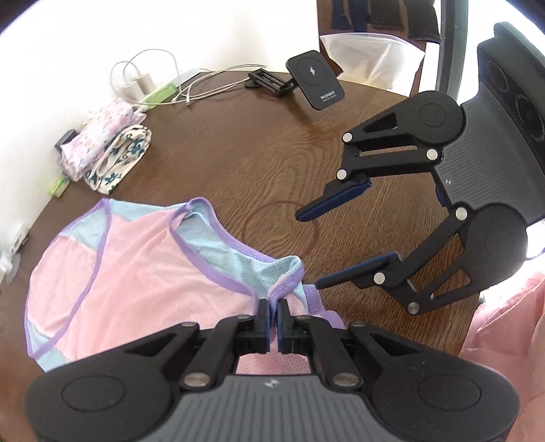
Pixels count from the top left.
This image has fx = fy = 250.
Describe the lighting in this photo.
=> Bright, with overexposed areas
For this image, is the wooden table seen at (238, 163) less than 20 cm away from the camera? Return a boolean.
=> False
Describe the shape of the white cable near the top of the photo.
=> The white cable is long and thin, bending into loose curves.
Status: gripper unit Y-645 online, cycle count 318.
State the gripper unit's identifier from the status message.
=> The gripper unit's identifier is Y-645.
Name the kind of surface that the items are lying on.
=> A brown wood-grain surface
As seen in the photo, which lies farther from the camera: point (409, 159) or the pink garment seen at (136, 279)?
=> Looks like the pink garment seen at (136, 279).
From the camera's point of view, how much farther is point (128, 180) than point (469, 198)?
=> Depth difference is 26.4 cm.
